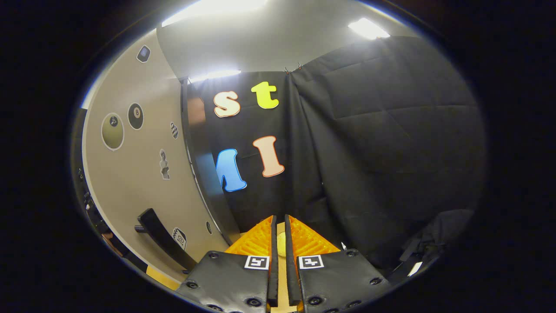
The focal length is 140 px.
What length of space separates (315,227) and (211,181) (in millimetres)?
922

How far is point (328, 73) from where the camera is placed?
30.29 inches

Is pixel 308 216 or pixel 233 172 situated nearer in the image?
pixel 233 172

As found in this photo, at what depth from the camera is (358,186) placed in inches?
30.22

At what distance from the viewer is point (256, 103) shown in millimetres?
951

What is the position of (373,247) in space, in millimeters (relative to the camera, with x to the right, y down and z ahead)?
(693, 728, 634)

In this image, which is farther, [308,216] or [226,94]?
[308,216]

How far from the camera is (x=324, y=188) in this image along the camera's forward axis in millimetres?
960

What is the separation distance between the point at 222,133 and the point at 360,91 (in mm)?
935

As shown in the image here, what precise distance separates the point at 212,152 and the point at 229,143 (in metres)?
0.130

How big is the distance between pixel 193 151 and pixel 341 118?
2.716ft

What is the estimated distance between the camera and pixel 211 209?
0.370 metres

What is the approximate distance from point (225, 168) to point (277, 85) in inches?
33.96

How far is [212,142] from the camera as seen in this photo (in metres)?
0.818

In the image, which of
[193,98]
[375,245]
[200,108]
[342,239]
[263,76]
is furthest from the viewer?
[263,76]

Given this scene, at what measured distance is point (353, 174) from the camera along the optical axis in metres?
0.787

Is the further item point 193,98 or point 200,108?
point 200,108

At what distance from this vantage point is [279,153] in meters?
0.988

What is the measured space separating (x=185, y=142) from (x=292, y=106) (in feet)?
2.869

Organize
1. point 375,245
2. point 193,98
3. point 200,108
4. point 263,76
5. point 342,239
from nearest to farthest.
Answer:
point 193,98
point 200,108
point 375,245
point 342,239
point 263,76

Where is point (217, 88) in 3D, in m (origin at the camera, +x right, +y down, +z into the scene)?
(-0.456, -0.606, 0.834)

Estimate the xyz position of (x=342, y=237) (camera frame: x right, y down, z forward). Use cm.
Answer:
(48.8, 67.9, 83.5)

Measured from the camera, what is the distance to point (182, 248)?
13.9cm
